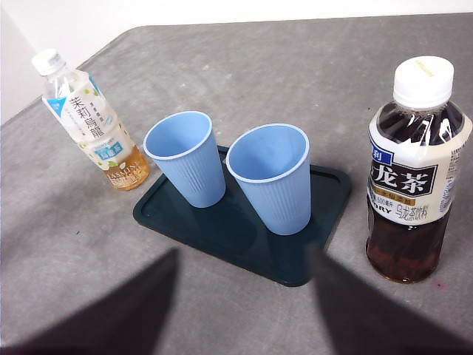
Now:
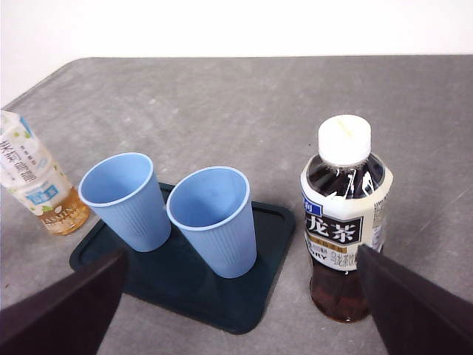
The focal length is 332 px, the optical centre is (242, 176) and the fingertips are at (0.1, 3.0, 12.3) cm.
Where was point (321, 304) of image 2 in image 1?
[378, 263]
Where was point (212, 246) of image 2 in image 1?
[268, 200]
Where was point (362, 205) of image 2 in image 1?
[438, 152]
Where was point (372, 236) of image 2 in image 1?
[444, 188]
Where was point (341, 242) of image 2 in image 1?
[410, 194]
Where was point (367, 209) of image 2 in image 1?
[443, 157]
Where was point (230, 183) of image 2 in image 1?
[288, 141]
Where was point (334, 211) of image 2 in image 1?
[406, 159]
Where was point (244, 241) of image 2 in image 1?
[300, 198]
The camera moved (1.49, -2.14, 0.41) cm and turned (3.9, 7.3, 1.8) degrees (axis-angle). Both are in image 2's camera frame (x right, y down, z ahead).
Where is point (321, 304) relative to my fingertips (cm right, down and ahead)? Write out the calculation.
In image 1: (378, 263)
Lens distortion: small
With the camera's turn undone = (378, 263) rotated by (-3.9, -7.3, -1.8) degrees = (336, 280)
Disparity in y = 280 - 304 = -24 px
Pixels from centre = 280 - 176 = 104 px
Depth = (focal length × move down - pixels from centre × move ahead) / disparity = (332 × (-2.14) - 104 × 0.41) / (-24) = (-710.48 - 42.64) / (-24) = -753.12 / (-24) = 31.4 cm
Right of the camera = (x - centre x) × depth / focal length = (321 - 242) × 31.4 / 332 = 7.5 cm
Down from the camera = (y - centre y) × depth / focal length = (304 - 176) × 31.4 / 332 = 12.1 cm
From the fingertips = (right, down, depth) - fingertips = (7.5, 12.1, 31.4) - (0.1, 3.0, 12.3) = (7.4, 9.1, 19.1) cm
If I closed now, would that point be between the fingertips? no
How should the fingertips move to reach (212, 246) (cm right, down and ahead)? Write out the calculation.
In image 1: (268, 200)
Lens distortion: small
With the camera's turn undone = (268, 200) rotated by (-3.9, -7.3, -1.8) degrees = (227, 223)
Disparity in y = 223 - 246 = -23 px
Pixels from centre = 223 - 176 = 47 px
Depth = (focal length × move down - pixels from centre × move ahead) / disparity = (332 × (-2.14) - 47 × 0.41) / (-23) = (-710.48 - 19.27) / (-23) = -729.75 / (-23) = 31.7 cm
Right of the camera = (x - centre x) × depth / focal length = (212 - 242) × 31.7 / 332 = -2.9 cm
Down from the camera = (y - centre y) × depth / focal length = (246 - 176) × 31.7 / 332 = 6.7 cm
From the fingertips = (right, down, depth) - fingertips = (-2.9, 6.7, 31.7) - (0.1, 3.0, 12.3) = (-3.0, 3.7, 19.4) cm
If I closed now, would that point be between the fingertips? no
